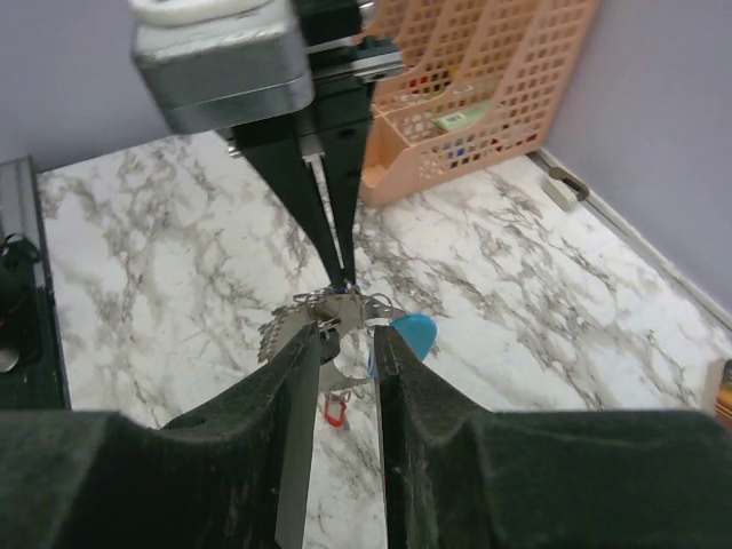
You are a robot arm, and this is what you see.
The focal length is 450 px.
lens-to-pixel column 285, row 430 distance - 81 millimetres
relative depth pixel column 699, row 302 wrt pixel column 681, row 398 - 78 millimetres
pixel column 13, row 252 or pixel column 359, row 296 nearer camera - Pixel column 359, row 296
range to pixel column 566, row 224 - 637 millimetres
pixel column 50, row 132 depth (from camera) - 697 millimetres
